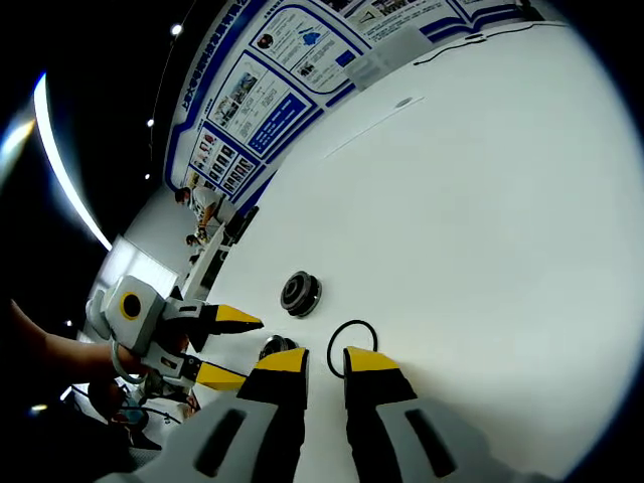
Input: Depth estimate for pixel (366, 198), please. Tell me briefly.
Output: It's roughly 0.8 ft from the lens.
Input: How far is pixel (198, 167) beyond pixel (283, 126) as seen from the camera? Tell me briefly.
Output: About 2.8 ft.
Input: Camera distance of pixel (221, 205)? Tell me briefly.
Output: The depth is 7.2 ft.
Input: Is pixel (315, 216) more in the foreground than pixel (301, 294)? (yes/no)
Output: No
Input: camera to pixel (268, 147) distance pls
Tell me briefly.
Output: That's 8.3 ft.
